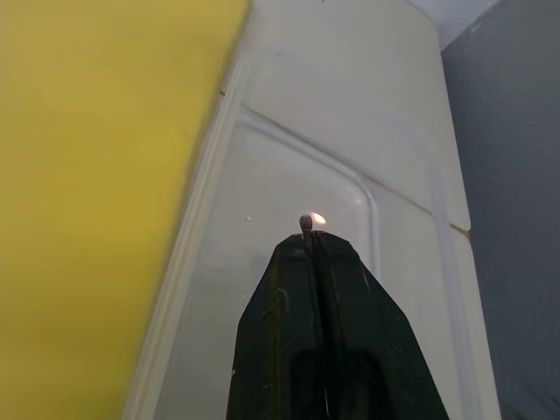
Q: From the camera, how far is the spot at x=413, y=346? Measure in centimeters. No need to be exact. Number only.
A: 6
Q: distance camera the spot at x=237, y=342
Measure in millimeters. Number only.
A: 63
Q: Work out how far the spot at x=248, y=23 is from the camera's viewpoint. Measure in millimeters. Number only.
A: 235
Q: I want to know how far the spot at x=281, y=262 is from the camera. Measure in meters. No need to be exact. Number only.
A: 0.08
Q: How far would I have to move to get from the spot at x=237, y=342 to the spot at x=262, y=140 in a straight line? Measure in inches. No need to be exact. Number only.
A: 6
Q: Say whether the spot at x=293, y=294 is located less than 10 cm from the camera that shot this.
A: Yes
